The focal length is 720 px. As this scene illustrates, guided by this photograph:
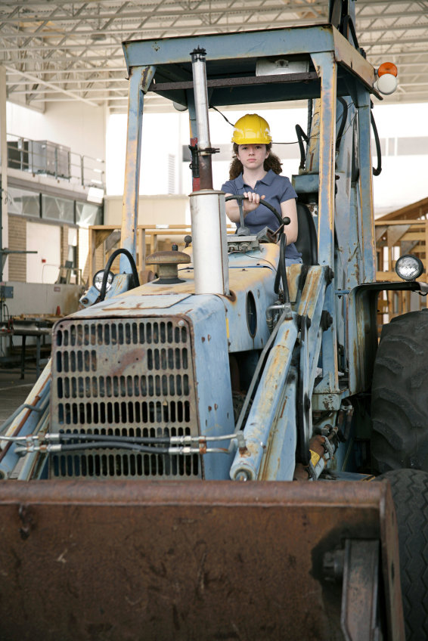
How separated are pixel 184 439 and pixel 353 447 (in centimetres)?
297

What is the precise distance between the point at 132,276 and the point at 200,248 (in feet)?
2.82

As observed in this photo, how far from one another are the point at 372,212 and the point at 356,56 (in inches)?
47.3

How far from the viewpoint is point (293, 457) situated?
2875 millimetres

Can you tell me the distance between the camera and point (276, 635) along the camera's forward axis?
195 cm

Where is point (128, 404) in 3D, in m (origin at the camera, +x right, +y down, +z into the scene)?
(-0.29, 0.28, 2.42)

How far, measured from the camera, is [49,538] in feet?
6.49

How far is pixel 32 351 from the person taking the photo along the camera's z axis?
18.8 m

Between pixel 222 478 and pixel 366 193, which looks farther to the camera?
pixel 366 193

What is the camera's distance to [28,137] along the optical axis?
3359 cm

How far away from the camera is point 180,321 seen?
2.39 metres

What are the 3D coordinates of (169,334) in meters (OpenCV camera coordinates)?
(-0.15, 0.05, 2.42)

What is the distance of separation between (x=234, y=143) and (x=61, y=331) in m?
2.24

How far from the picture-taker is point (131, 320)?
8.00ft

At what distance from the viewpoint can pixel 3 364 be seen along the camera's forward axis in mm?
17578

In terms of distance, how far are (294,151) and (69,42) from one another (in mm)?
10784

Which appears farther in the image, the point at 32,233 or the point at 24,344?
the point at 32,233

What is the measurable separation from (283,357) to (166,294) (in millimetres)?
526

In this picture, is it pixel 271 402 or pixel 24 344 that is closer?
pixel 271 402

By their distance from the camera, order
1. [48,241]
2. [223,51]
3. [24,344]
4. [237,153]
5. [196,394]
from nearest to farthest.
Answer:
[196,394] < [223,51] < [237,153] < [24,344] < [48,241]

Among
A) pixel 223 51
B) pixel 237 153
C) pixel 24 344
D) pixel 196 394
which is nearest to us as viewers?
pixel 196 394

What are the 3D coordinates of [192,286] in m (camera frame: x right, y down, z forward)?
(-0.09, -0.14, 2.99)

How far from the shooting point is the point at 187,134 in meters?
34.0
